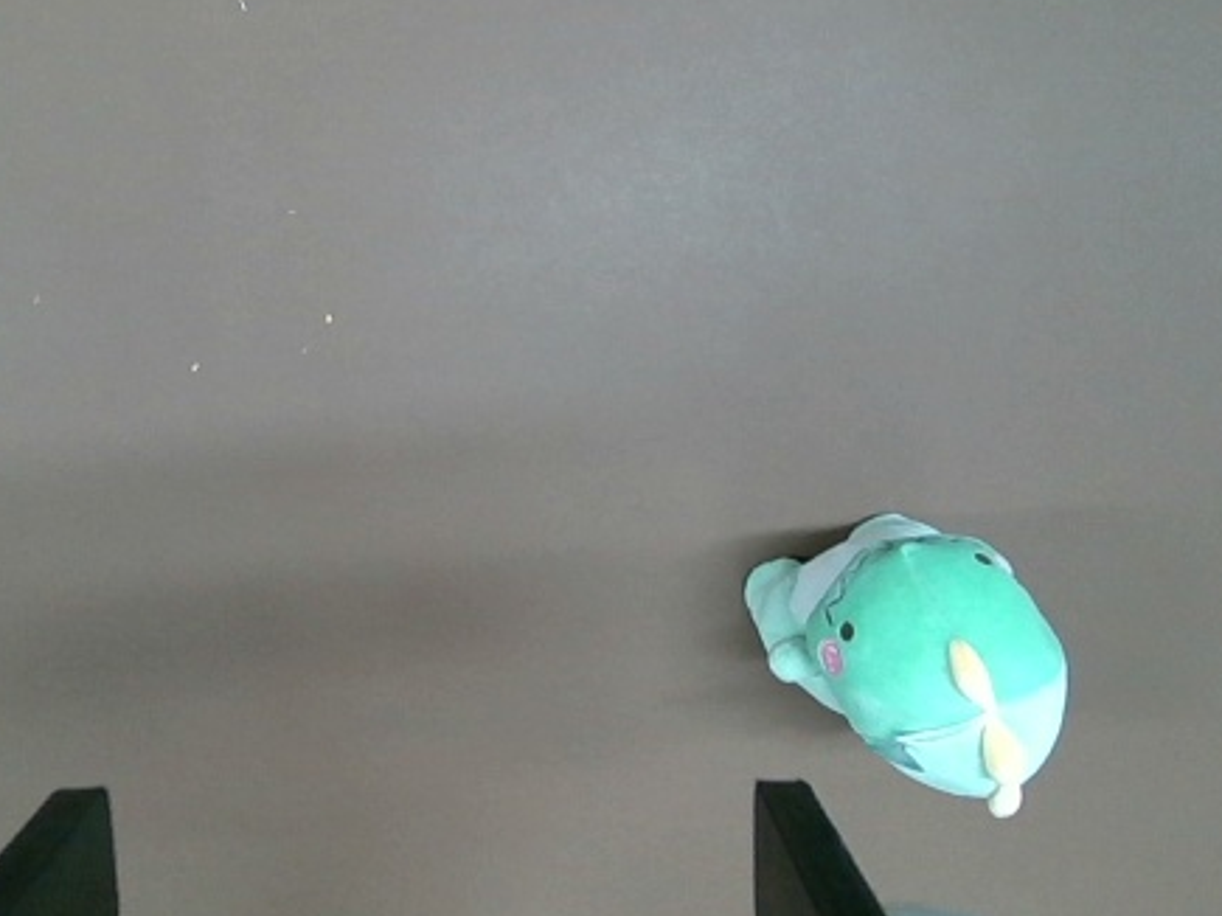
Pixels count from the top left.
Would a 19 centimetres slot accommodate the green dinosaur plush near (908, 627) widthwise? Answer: yes
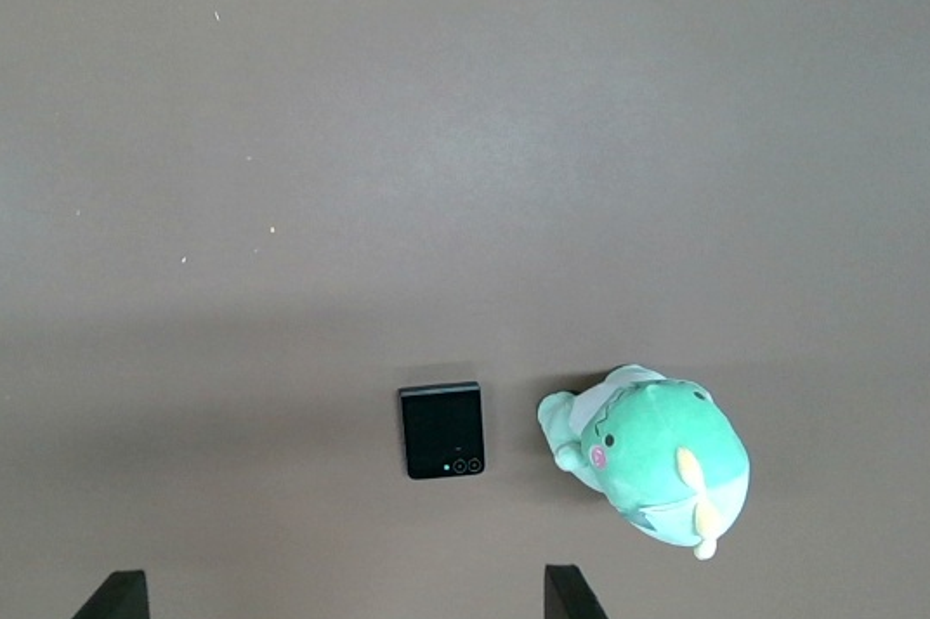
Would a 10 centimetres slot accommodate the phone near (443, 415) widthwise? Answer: yes
